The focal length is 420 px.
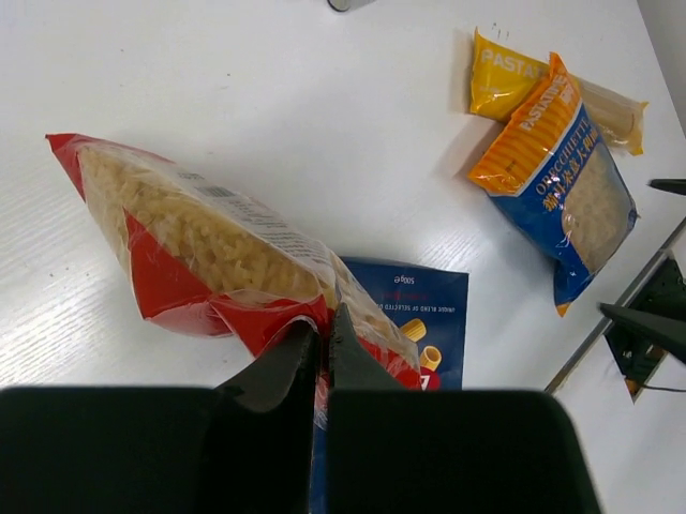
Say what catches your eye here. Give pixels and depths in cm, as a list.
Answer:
- yellow pasta bag (503, 75): 46.3 cm
- blue Barilla box (421, 321): 35.5 cm

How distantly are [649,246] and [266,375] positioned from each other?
72.5 cm

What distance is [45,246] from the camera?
0.985 ft

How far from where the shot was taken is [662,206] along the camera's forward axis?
2.112ft

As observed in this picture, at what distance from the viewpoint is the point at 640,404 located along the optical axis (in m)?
0.611

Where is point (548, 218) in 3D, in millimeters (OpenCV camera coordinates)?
(221, -45, 452)

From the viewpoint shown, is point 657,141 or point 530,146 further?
point 657,141

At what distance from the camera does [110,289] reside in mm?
319

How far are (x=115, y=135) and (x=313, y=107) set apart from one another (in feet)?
0.559

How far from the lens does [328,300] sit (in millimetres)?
137

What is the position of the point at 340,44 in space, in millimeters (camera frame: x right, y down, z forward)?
(-3, -209, 404)

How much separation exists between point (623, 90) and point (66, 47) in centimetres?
68.4

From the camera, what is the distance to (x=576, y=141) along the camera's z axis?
0.460m

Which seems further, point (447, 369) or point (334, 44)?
point (334, 44)

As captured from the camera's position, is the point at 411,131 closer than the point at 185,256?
No

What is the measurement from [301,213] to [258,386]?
1.041ft

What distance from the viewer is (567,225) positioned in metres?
0.461

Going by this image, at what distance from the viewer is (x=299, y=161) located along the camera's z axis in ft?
1.265
